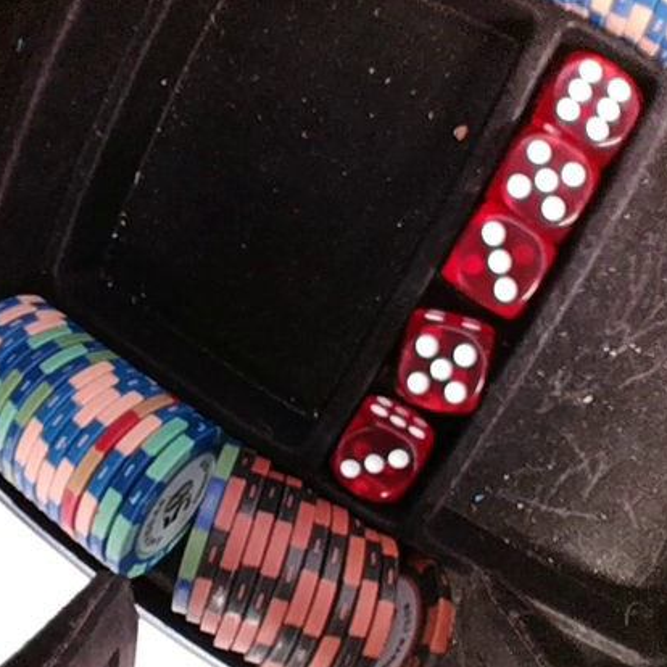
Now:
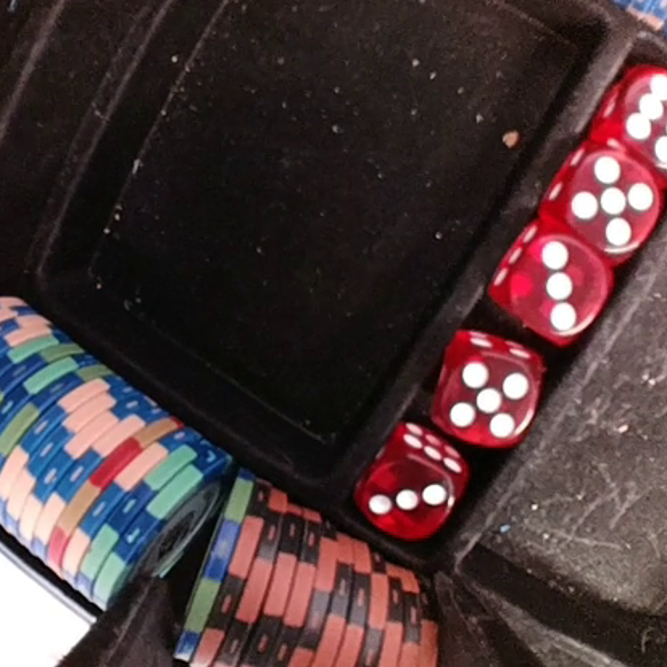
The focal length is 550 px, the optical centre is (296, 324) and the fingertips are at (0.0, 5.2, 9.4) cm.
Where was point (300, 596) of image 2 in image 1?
[276, 550]
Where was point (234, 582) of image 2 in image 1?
[219, 535]
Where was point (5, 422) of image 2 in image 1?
[23, 398]
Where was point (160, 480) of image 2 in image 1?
[155, 447]
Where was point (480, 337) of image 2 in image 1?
[435, 313]
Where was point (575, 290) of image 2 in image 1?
[515, 265]
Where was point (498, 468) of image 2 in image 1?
[459, 434]
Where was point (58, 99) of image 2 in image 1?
[63, 122]
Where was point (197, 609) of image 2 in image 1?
[189, 560]
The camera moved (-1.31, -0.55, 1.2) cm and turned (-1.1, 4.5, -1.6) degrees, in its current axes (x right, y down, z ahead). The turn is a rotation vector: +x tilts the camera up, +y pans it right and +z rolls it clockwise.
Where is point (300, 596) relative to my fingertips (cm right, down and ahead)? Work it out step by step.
Match in image 1: (276, 550)
Lens distortion: noticeable, but triangulation still works here
Without the rotation = (276, 550) rotated by (1.1, -4.5, 1.6) degrees = (227, 538)
Shift in x = 227 - 300 = -73 px
Pixels from centre = 227 - 296 = -69 px
Depth = (focal length · move right - pixels from centre · move ahead) / shift = (550 · (-1.31) - (-69) · 1.2) / (-73) = (-720.5 - (-82.8)) / (-73) = -637.7 / (-73) = 8.7 cm
Right of the camera ≈ 0.1 cm
Down from the camera ≈ 4.7 cm
Offset = (right, down, depth) - fingertips = (0.1, 4.7, 8.7) - (0.0, 5.2, 9.4) = (0.1, -0.5, -0.7) cm
Would closing now pinch that exact spot? yes
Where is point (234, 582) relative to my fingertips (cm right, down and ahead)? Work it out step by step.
Match in image 1: (219, 535)
Lens distortion: noticeable, but triangulation still works here
Without the rotation = (219, 535) rotated by (1.1, -4.5, 1.6) degrees = (169, 523)
Shift in x = 169 - 234 = -65 px
Pixels from centre = 169 - 296 = -127 px
Depth = (focal length · move right - pixels from centre · move ahead) / shift = (550 · (-1.31) - (-127) · 1.2) / (-65) = (-720.5 - (-152.4)) / (-65) = -568.1 / (-65) = 8.7 cm
Right of the camera ≈ -1.1 cm
Down from the camera ≈ 4.5 cm
Offset = (right, down, depth) - fingertips = (-1.1, 4.5, 8.7) - (0.0, 5.2, 9.4) = (-1.1, -0.7, -0.7) cm
Would closing now pinch that exact spot? yes
